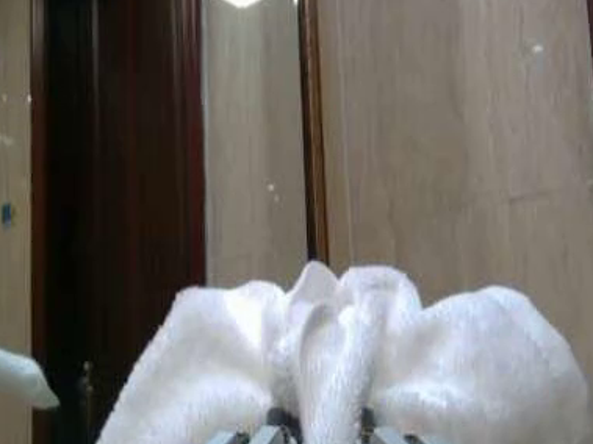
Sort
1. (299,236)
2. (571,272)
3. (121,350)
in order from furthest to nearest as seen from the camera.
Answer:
1. (121,350)
2. (299,236)
3. (571,272)

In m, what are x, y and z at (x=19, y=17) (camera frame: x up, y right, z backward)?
(0.514, -0.933, -1.731)

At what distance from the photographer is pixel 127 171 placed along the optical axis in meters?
1.438

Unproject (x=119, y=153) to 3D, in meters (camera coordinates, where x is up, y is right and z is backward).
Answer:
(0.145, -0.507, -1.467)

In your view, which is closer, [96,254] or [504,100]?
[504,100]

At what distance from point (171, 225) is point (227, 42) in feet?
1.255

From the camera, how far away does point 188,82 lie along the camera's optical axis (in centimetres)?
116.8

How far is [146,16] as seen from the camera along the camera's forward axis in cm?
143.6

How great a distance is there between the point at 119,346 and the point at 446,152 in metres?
1.004

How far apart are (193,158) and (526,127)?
692 millimetres

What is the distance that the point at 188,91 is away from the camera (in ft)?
3.824

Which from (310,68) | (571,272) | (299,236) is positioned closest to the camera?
(571,272)

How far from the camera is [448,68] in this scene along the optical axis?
80.8cm

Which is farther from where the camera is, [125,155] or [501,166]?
[125,155]

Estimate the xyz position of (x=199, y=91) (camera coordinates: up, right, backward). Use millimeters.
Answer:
(217, -216, -1146)

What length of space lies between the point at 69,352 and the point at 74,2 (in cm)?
84.4

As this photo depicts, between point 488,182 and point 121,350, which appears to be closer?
point 488,182

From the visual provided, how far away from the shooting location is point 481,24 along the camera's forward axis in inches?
30.81

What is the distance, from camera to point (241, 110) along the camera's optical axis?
3.535 ft

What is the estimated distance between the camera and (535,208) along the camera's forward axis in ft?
2.330

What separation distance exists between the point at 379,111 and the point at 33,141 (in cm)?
119.5

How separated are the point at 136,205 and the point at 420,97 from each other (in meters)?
0.861

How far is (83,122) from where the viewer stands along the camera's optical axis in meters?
1.593
